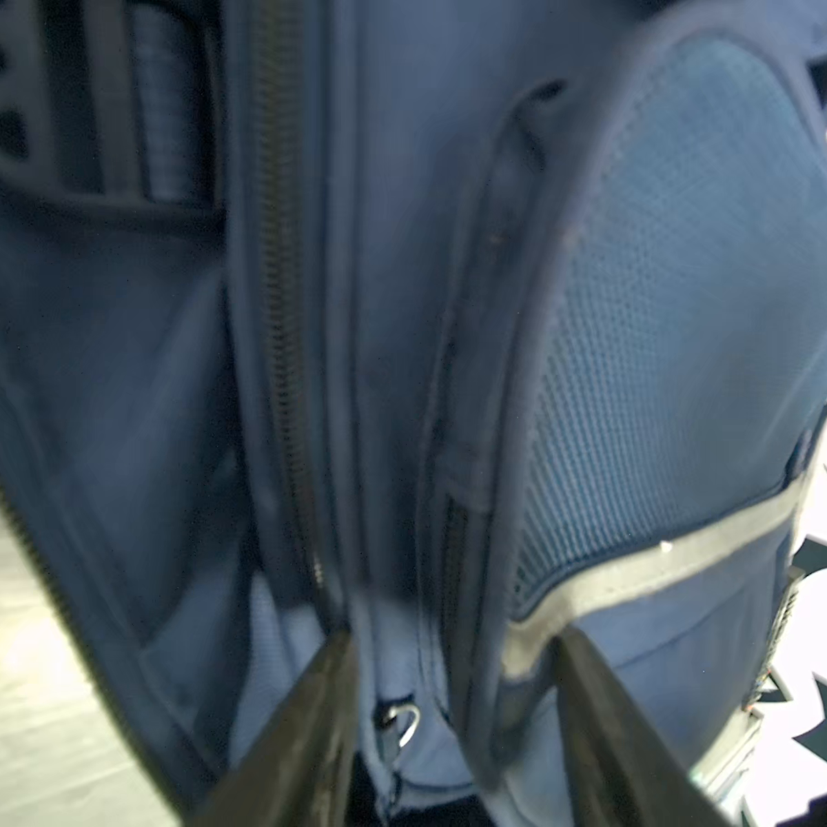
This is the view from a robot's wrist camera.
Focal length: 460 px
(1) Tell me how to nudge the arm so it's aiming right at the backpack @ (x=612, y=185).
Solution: Right 1 inch, up 3 inches.
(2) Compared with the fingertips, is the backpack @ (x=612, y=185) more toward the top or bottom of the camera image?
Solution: The backpack @ (x=612, y=185) is nearer the top of the camera image than the fingertips.
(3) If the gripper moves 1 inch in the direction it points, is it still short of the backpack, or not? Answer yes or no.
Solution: No.
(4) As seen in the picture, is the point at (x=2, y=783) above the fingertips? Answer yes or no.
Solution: No.
